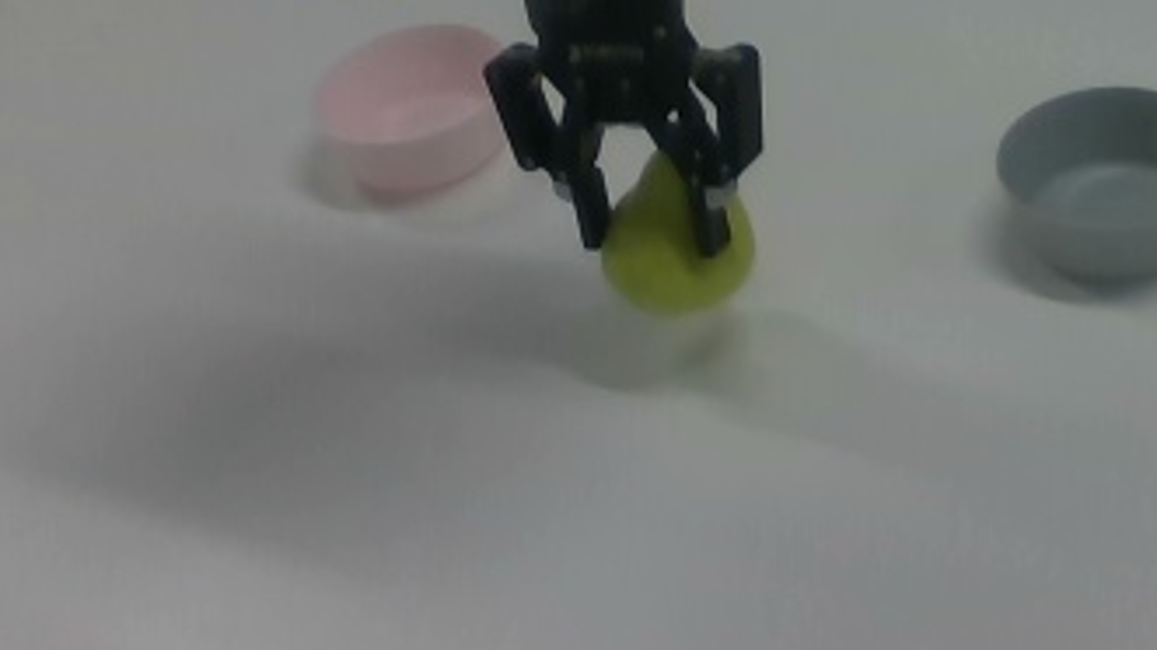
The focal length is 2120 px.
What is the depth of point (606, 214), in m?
1.06
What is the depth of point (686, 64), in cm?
99.1
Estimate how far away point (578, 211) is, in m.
1.05
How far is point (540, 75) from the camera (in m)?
1.03
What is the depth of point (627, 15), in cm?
97.1
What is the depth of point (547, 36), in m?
0.98
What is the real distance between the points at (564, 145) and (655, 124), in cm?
5.5
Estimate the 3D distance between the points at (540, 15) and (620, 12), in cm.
4.0
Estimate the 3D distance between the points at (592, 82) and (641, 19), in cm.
5.2
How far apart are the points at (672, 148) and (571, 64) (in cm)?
6.4
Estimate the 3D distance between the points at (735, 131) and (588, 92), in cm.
7.5
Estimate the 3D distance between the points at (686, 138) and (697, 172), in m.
0.02
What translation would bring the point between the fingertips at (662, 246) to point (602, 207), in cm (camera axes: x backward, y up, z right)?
-1.1, 1.8, -3.0
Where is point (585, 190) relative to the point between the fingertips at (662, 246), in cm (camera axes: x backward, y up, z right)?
0.3, 2.8, -3.8
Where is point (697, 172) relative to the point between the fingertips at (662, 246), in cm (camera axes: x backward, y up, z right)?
4.3, 4.0, 1.9
